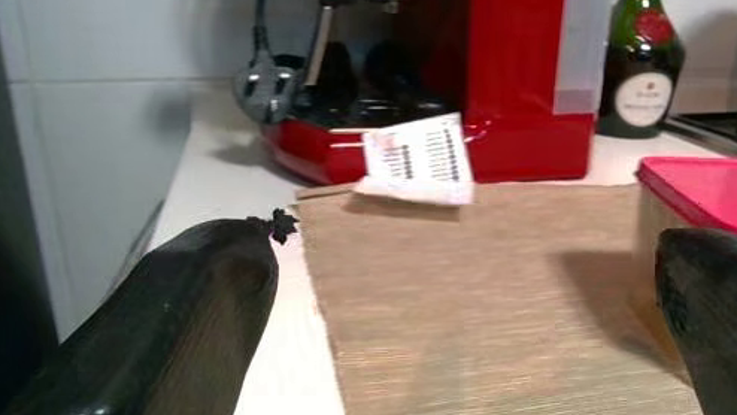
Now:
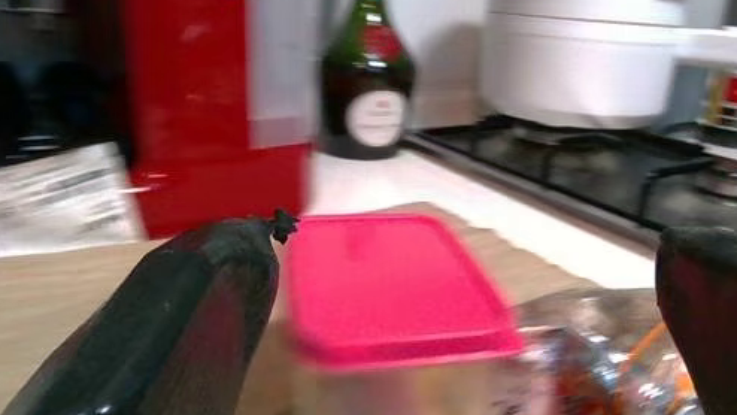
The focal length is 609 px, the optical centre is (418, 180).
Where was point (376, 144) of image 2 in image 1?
[641, 123]
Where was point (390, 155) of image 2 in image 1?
[651, 136]
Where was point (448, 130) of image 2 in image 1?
[707, 116]
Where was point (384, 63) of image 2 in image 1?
[655, 47]
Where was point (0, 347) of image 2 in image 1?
[394, 245]
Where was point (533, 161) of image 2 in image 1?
out of view
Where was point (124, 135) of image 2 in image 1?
[452, 99]
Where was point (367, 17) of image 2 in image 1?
[643, 3]
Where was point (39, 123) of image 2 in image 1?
[372, 91]
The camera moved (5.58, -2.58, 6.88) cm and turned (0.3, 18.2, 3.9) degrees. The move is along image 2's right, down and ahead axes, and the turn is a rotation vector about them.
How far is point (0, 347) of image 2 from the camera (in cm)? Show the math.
Match in image 1: (394, 245)
Lens distortion: small
Corrected for the turn = (394, 245) rotated by (-0.3, -18.2, -3.9) degrees = (196, 261)
Disparity in x = 196 − 0 = 196 px
Pixels from centre = 196 − 418 = -222 px
Depth = (focal length × move right − pixels from centre × move ahead) ÷ disparity = (609 × 5.58 − (-222) × 6.88) ÷ 196 = (3398.22 − (-1527.36)) ÷ 196 = 4925.58 ÷ 196 = 25.1 cm
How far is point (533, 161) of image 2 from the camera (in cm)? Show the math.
Match in image 1: out of view, so can't triangulate
Depth by eye ≈ 53.4 cm
